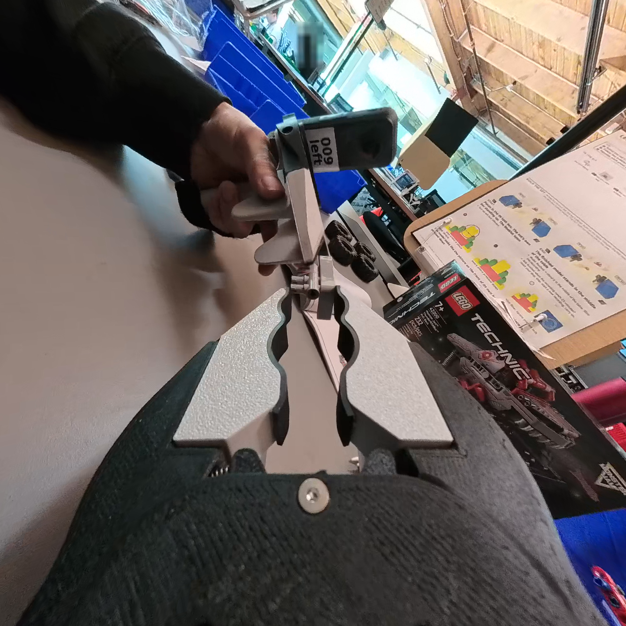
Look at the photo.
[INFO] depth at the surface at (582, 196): 46 centimetres
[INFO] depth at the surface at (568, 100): 423 centimetres
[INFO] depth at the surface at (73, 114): 20 centimetres
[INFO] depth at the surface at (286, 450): 18 centimetres
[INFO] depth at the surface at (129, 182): 24 centimetres
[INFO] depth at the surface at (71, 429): 12 centimetres
